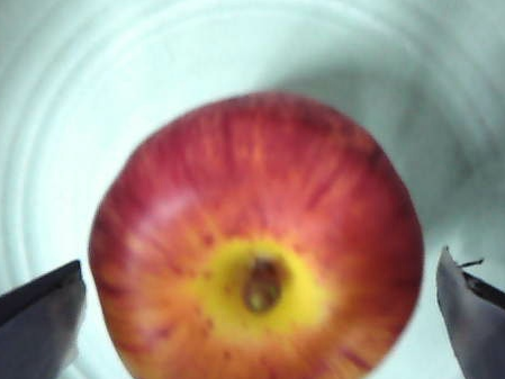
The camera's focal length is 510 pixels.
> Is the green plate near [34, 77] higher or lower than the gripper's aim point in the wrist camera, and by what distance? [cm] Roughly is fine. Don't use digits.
five centimetres up
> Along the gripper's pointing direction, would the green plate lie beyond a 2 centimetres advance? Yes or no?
yes
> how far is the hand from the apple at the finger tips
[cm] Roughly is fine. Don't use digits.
four centimetres
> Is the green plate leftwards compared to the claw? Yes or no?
yes
